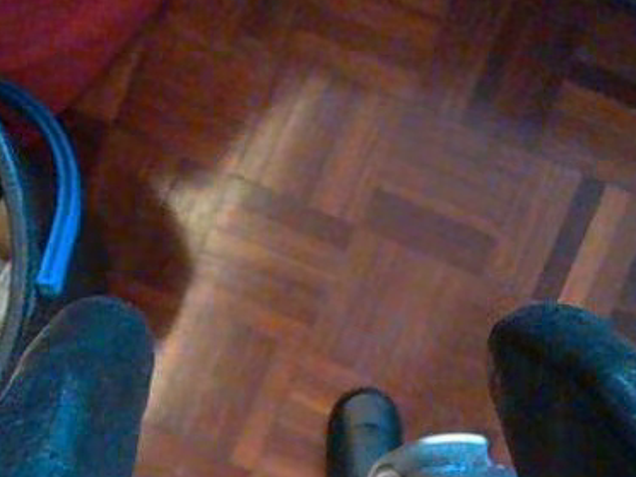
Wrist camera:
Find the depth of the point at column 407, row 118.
Close to 25.3 inches.
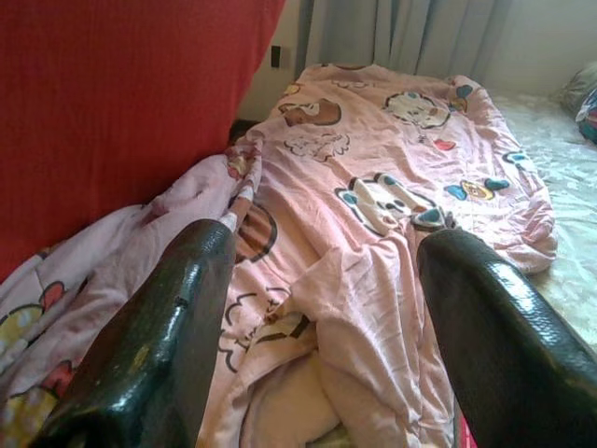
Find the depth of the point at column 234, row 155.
Close to 29.2 inches.
